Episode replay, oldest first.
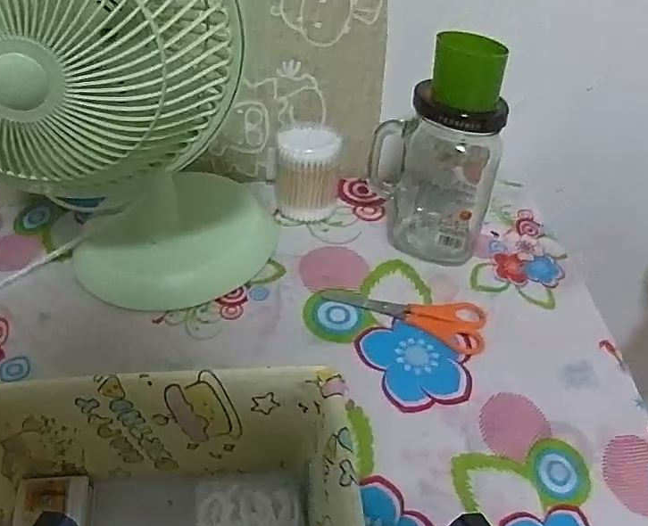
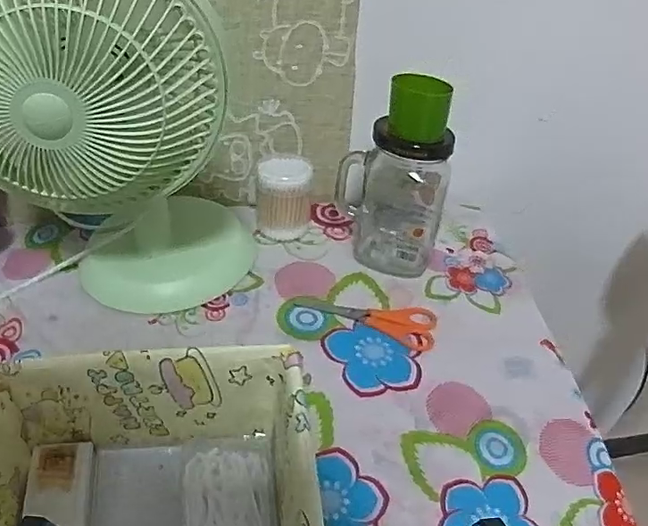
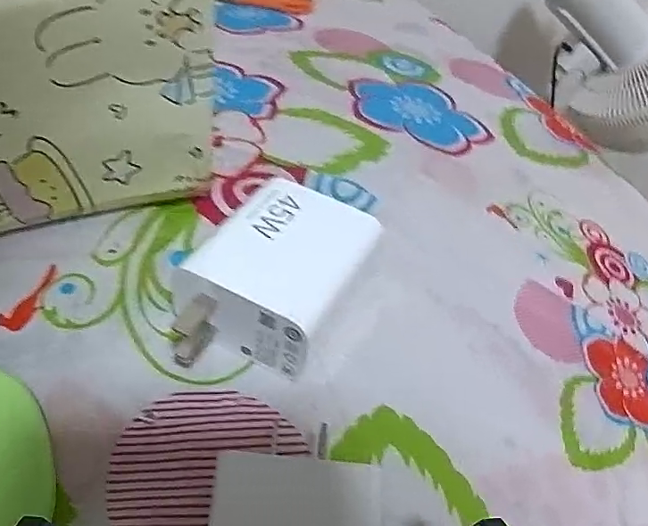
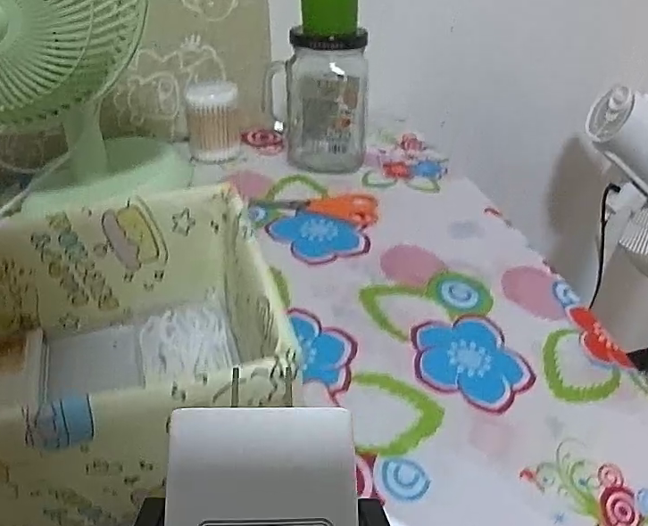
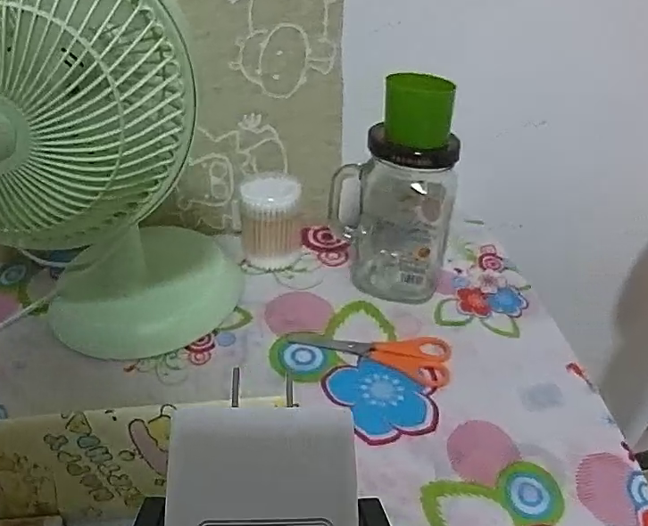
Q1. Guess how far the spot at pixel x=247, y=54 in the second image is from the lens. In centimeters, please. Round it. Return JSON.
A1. {"value_cm": 53}

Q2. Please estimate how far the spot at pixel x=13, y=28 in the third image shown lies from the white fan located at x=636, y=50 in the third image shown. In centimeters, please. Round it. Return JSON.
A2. {"value_cm": 72}

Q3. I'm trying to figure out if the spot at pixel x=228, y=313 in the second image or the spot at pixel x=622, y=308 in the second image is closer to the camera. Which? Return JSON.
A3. {"value": "spot at pixel x=228, y=313 in the second image"}

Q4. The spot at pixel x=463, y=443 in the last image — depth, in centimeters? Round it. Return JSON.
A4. {"value_cm": 35}

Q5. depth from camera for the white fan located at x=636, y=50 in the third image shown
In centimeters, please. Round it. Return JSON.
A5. {"value_cm": 61}

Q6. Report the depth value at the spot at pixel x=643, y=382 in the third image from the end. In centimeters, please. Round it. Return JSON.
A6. {"value_cm": 19}

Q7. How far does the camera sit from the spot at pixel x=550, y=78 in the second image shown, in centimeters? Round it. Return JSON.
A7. {"value_cm": 58}

